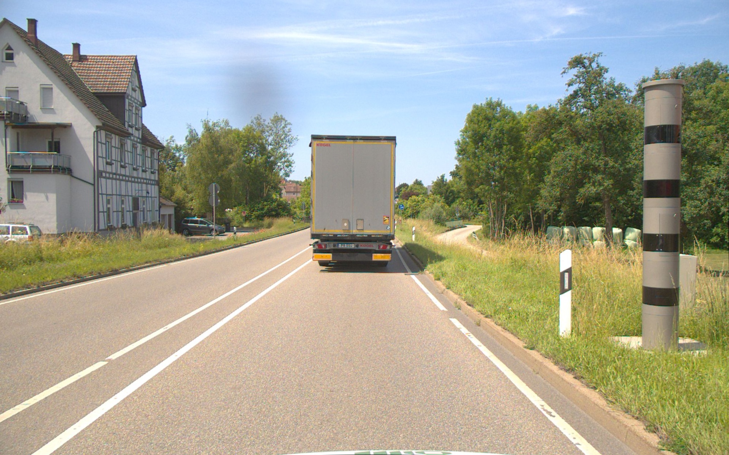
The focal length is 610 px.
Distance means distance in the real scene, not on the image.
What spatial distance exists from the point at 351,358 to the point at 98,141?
3973cm

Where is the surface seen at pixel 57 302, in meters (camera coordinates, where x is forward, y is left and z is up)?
(11.59, 5.93, -1.41)

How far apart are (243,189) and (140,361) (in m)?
73.4

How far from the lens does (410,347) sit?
762 centimetres

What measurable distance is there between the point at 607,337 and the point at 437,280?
8676 mm

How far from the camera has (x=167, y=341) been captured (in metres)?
7.78

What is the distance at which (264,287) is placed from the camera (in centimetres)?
1417

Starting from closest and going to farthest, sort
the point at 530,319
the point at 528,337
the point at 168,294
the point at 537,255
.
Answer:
1. the point at 528,337
2. the point at 530,319
3. the point at 168,294
4. the point at 537,255

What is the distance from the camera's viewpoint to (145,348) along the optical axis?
737cm

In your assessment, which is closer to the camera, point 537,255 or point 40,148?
point 537,255

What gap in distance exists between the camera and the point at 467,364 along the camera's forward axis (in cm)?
678

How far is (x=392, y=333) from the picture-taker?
8.56 m

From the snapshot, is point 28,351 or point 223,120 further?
point 223,120

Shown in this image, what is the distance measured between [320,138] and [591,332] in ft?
40.3

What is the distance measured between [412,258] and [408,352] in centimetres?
1805

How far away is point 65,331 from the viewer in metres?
8.30

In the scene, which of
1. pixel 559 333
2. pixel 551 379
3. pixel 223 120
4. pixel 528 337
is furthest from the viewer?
pixel 223 120

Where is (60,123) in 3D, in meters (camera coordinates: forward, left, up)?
(40.86, 20.68, 6.42)

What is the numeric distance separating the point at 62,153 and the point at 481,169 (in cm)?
3354

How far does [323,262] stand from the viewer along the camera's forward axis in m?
20.3

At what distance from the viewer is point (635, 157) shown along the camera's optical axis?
35.5 metres

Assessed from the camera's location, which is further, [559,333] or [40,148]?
[40,148]

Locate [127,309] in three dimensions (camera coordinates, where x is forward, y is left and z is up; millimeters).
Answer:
(10511, 4160, -1396)
